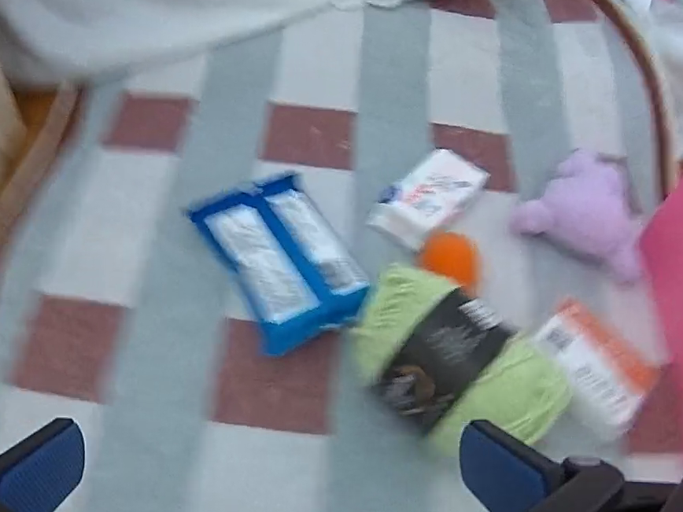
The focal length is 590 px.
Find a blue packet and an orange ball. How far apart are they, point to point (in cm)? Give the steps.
Blue packet: at (292, 301), depth ≈ 34.8 cm
Orange ball: at (449, 255), depth ≈ 35.6 cm
Difference in the image plane ≈ 10.3 cm
Depth difference = 35.6 - 34.8 = 0.8 cm
Total distance = √(difference in the image plane² + depth difference²) = √(10.3² + 0.8²) = 10.3 cm
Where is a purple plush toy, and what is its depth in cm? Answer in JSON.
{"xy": [581, 212], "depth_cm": 37.8}
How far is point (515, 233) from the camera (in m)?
0.41
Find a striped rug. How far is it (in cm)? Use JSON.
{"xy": [235, 464], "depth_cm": 32.2}
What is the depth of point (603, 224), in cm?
37.4
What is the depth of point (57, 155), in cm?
44.7
